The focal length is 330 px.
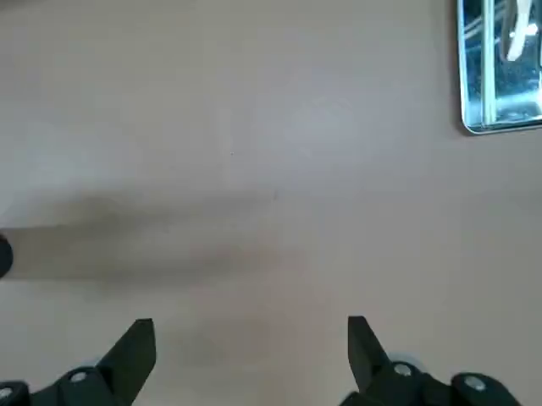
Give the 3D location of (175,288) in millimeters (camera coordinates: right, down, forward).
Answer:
(-169, 148, 572)

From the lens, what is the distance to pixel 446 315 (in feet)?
1.87

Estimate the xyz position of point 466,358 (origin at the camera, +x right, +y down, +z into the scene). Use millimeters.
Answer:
(347, 275, 580)

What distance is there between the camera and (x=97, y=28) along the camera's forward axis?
20.38 inches

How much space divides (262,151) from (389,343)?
404mm

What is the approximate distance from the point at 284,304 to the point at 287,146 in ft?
0.89

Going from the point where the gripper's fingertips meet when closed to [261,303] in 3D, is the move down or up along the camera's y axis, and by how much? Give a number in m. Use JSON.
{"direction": "down", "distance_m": 0.119}

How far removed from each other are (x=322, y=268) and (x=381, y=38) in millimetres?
385

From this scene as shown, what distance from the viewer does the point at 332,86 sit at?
1.719ft

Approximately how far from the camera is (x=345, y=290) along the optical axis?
0.57 meters

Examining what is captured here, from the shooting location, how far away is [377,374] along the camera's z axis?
99mm

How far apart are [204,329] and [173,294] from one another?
0.274 ft

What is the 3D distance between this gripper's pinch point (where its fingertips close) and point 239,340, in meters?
0.47

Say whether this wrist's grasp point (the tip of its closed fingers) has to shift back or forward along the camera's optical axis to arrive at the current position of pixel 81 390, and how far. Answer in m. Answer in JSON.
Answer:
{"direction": "back", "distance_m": 0.066}

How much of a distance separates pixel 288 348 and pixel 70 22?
653 millimetres

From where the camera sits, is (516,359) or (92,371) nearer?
(92,371)

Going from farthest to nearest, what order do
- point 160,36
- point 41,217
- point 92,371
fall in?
1. point 41,217
2. point 160,36
3. point 92,371

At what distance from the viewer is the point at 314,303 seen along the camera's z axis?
57.2 cm

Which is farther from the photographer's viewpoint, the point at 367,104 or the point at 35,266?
the point at 35,266

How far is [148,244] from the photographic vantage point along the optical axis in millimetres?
563

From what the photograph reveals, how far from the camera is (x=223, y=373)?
59.2 cm

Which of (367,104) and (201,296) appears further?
(201,296)

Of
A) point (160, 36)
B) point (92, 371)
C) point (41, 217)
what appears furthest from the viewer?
point (41, 217)

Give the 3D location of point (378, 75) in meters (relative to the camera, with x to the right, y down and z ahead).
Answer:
(0.170, -0.206, 0.521)

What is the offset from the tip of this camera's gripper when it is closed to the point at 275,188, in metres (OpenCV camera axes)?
(0.014, -0.082, 0.391)

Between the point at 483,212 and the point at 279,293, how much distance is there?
0.37 meters

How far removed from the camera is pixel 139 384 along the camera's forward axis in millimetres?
123
